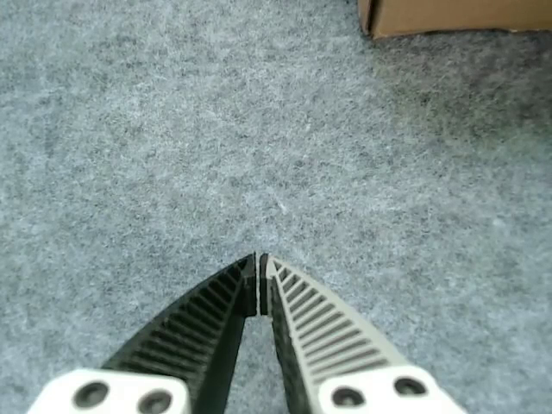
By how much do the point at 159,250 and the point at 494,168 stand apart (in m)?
0.123

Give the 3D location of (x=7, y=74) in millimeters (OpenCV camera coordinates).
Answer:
(-112, -55, 162)

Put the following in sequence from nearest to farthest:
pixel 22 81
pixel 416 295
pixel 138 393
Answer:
pixel 138 393
pixel 416 295
pixel 22 81

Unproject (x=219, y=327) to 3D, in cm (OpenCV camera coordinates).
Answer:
(-1.4, 3.0, 9.7)

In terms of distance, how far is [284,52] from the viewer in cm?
14.9

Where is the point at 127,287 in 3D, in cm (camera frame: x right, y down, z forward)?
(-5.5, 3.0, 14.5)

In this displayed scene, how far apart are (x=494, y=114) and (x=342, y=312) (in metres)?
0.094

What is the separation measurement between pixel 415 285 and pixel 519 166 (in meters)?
0.055

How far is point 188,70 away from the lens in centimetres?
15.3

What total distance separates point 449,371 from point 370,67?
0.110 meters

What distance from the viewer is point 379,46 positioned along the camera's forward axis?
14.5cm

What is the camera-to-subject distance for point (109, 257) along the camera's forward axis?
0.147 metres

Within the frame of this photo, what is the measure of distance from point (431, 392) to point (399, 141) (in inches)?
3.61

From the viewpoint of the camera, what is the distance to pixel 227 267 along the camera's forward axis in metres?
0.121

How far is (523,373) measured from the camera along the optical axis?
127 millimetres

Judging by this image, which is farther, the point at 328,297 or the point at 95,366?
the point at 95,366

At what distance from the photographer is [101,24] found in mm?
160

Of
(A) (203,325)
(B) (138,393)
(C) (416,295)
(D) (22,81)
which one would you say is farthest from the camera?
(D) (22,81)

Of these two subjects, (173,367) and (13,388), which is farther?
(13,388)

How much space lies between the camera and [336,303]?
0.328 ft

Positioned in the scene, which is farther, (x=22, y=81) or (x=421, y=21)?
(x=22, y=81)

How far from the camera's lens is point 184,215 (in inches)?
5.74

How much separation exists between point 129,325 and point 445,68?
0.487 ft
